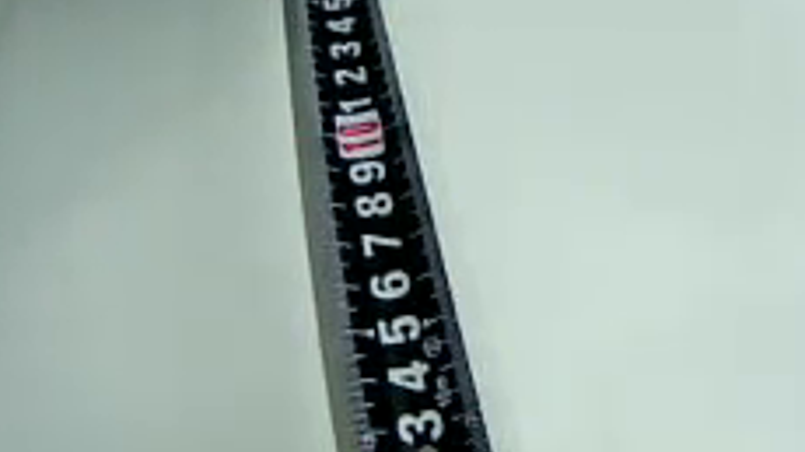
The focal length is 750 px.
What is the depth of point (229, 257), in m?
0.166
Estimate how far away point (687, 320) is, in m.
0.153
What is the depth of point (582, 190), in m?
0.175
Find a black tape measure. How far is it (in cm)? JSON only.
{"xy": [407, 394], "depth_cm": 13.7}
